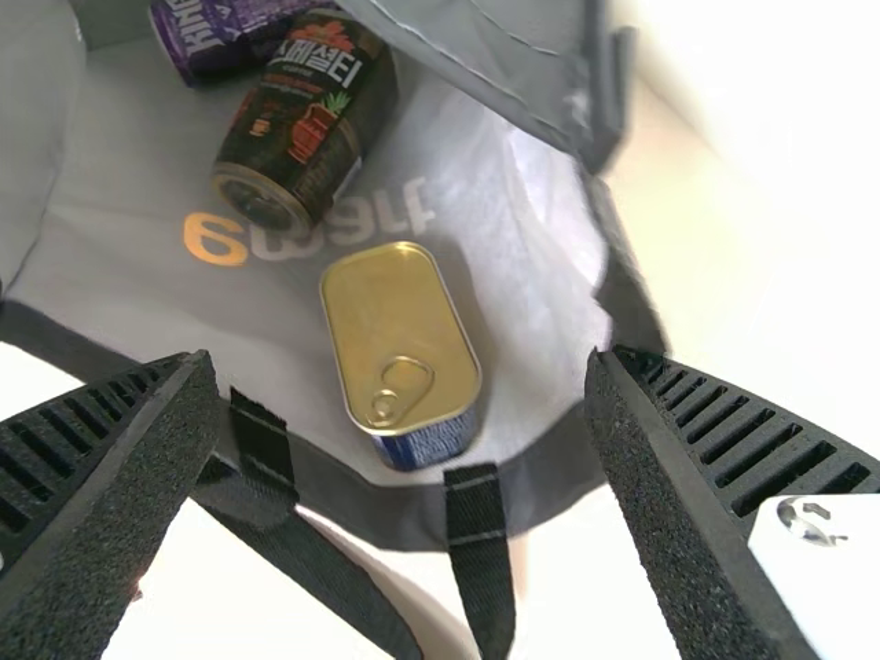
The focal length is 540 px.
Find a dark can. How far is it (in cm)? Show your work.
Location: (305, 124)
Edges: (254, 89), (361, 158)
Size in the image = sqrt((361 - 254)^2 + (158 - 89)^2) = 127 px
Actual size ≈ 6.8 cm
Distance = focal length * actual size / size in the image = 540 * 6.8 / 127 = 28.9 cm
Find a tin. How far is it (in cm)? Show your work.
Location: (392, 310)
Edges: (367, 249), (439, 464)
Size in the image = sqrt((439 - 367)^2 + (464 - 249)^2) = 227 px
Actual size ≈ 10.7 cm
Distance = focal length * actual size / size in the image = 540 * 10.7 / 227 = 25.5 cm
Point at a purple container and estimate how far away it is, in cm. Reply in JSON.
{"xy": [227, 28], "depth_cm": 35.1}
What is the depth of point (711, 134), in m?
0.323
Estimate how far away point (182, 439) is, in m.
0.098
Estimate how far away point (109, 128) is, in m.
0.348
